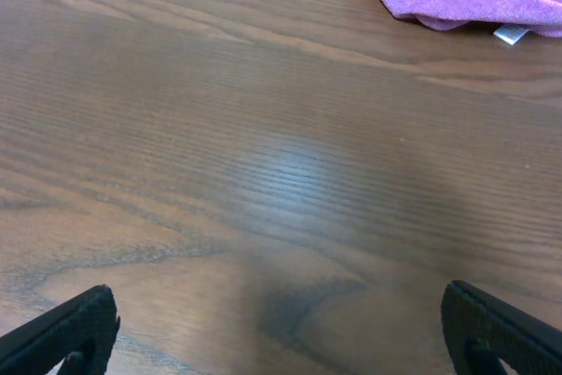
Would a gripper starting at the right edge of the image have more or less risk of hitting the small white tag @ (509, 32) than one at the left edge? more
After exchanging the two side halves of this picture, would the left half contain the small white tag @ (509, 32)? yes
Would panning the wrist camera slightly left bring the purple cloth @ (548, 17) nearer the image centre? no
